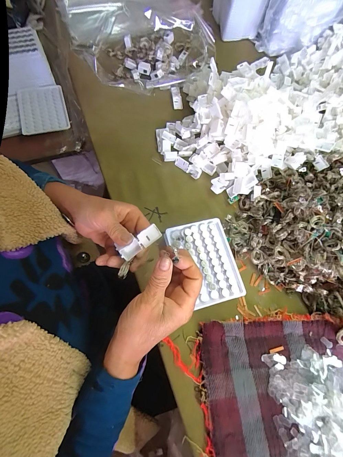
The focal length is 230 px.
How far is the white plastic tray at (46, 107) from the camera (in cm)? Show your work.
Endpoints: (19, 113), (66, 107)
Actual span ≈ 10.3 cm
Apparent span = √((66 − 19)² + (113 − 107)²) = 47 px
Distance = focal length × actual span / apparent span = 230 × 10.3 / 47 = 50.4 cm
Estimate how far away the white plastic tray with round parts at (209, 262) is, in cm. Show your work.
Endpoints: (189, 223), (219, 303)
Actual span ≈ 13.6 cm
Apparent span = √((219 − 189)² + (303 − 223)²) = 85 px
Distance = focal length × actual span / apparent span = 230 × 13.6 / 85 = 36.8 cm
